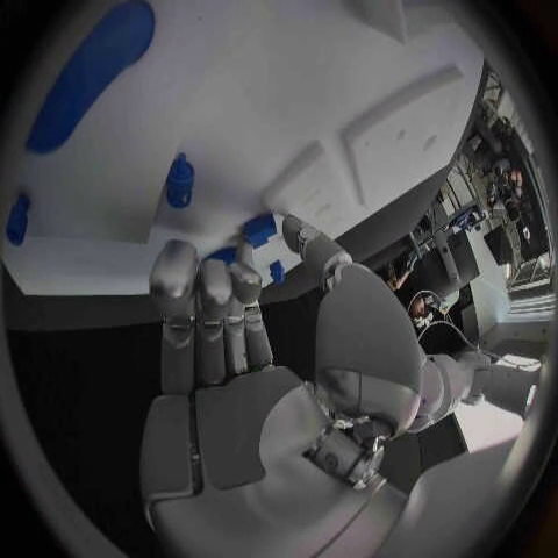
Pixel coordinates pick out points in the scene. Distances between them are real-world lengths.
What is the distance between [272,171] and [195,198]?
51mm

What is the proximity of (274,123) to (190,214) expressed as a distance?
0.234 ft

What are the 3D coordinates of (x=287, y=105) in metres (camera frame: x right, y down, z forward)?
(0.006, -0.067, 0.058)

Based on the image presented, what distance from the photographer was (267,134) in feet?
0.227

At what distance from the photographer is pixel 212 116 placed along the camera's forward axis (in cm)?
5.2

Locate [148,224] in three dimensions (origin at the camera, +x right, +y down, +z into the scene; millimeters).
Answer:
(-71, -24, 69)

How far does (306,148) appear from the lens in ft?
0.273

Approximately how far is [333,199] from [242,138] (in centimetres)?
9.3

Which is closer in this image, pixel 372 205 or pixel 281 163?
pixel 281 163

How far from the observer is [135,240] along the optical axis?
0.072 m

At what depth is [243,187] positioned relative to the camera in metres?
0.095

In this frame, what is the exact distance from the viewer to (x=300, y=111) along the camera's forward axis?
0.062 m

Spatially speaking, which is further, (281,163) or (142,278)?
(142,278)

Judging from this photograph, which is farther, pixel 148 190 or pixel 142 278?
pixel 142 278

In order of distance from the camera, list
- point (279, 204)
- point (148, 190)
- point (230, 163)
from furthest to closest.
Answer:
point (279, 204)
point (230, 163)
point (148, 190)

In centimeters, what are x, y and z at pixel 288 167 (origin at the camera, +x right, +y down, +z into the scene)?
(0.9, -5.7, 9.2)

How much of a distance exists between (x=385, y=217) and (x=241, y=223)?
26.5 cm

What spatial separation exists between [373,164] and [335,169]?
1.39 inches

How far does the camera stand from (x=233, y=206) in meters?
0.106

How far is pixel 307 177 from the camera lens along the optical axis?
9.4 centimetres

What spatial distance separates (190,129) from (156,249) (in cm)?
8.8

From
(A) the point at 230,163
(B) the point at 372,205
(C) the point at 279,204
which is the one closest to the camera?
(A) the point at 230,163

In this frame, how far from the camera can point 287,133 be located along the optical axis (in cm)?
7.1
